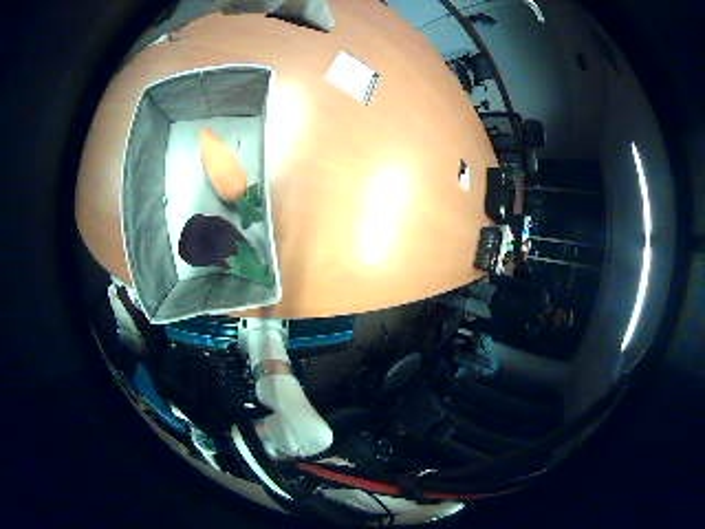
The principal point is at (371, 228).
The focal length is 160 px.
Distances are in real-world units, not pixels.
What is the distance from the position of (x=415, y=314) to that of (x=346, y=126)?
92.20 inches

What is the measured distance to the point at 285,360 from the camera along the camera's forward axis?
0.901 feet

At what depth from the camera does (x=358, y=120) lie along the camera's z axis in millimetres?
420

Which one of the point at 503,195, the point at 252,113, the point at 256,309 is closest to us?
the point at 252,113

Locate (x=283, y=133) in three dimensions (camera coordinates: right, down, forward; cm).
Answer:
(-20.0, -20.6, 30.8)

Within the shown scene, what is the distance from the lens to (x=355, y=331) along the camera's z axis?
1449 millimetres

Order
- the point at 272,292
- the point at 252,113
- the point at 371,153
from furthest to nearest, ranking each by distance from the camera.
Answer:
the point at 371,153, the point at 252,113, the point at 272,292

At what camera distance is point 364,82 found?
41.3cm

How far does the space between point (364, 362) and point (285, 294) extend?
1.894m

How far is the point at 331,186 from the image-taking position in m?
0.398

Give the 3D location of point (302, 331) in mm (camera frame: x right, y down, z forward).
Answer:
(-217, 333, 431)

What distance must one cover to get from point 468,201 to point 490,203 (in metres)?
0.408

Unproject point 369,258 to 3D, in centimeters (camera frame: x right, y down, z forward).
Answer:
(-1.0, 10.3, 49.7)

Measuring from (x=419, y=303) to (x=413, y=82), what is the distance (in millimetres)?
2339

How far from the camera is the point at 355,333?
1453 millimetres

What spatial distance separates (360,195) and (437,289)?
68.0 centimetres

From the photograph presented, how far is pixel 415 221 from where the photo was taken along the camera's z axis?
614mm

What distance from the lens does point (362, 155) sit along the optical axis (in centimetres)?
44.4

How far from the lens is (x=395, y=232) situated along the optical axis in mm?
556

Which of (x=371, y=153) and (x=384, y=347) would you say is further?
(x=384, y=347)

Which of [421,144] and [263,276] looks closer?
[263,276]

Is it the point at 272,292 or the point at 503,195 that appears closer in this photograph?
the point at 272,292

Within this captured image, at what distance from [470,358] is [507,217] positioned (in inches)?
65.05
